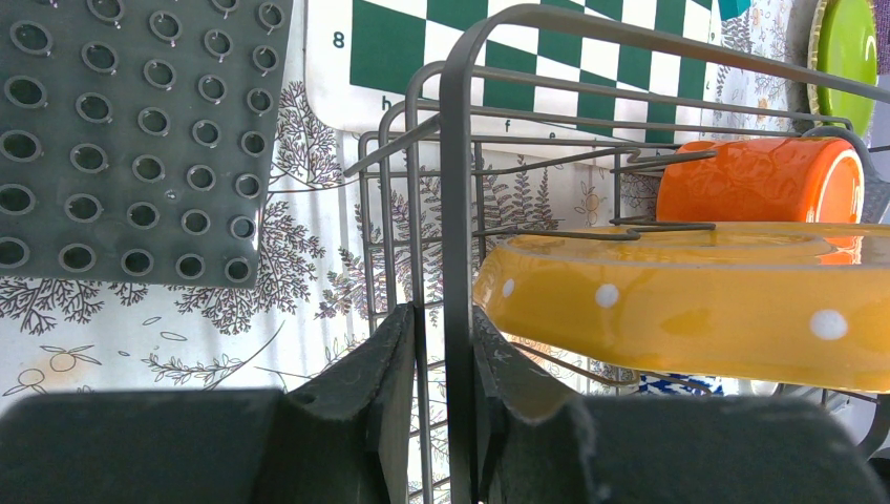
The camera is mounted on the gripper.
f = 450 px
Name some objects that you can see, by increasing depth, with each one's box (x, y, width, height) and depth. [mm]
yellow polka dot bowl: [473, 223, 417, 170]; 105 mm
gray perforated mat: [0, 0, 292, 287]; 150 mm
green white chessboard: [306, 0, 414, 142]; 198 mm
orange mug: [656, 138, 209, 86]; 240 mm
green plate: [809, 0, 68, 136]; 456 mm

